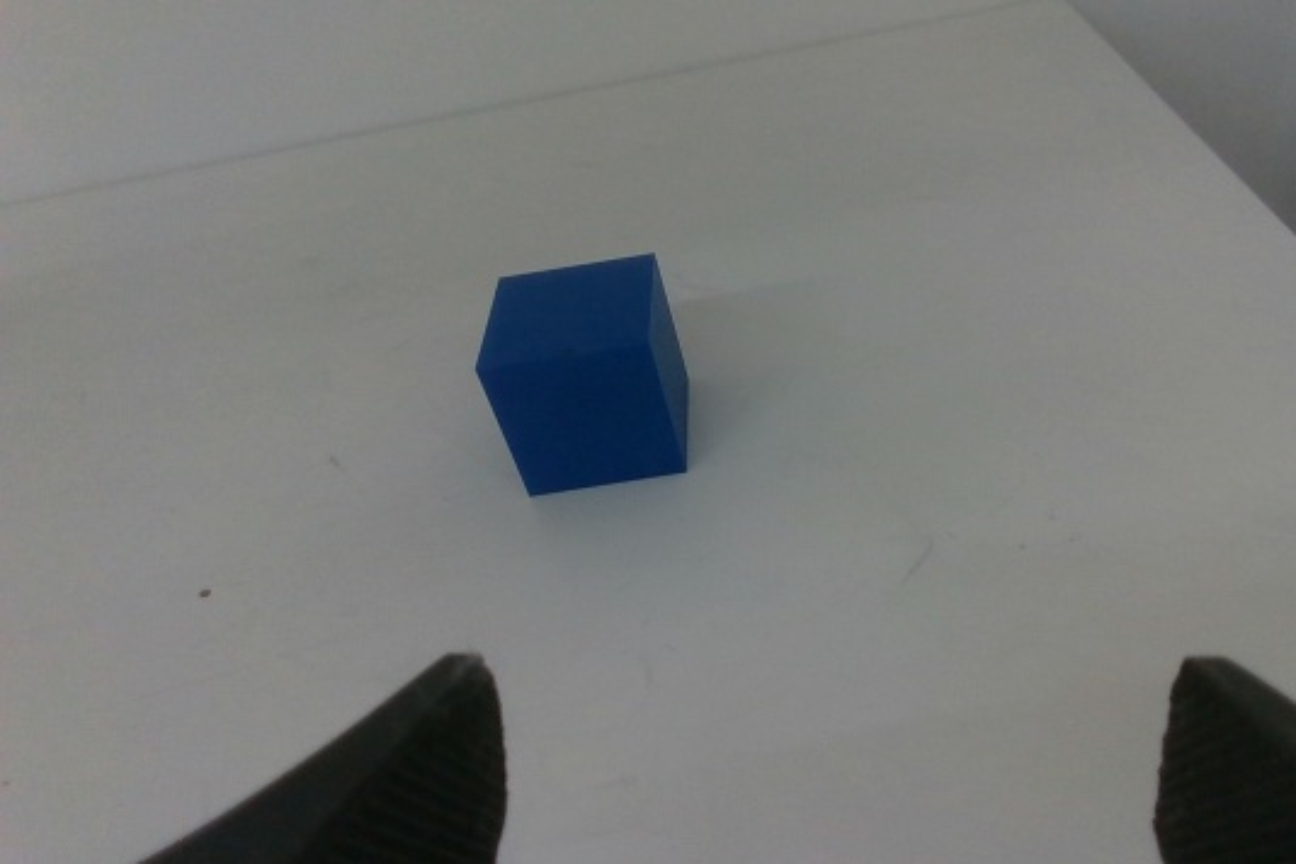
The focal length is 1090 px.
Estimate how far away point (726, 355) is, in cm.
38.9
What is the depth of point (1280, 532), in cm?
28.6
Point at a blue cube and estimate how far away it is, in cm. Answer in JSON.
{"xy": [578, 367], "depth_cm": 31.2}
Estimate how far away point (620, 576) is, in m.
0.313
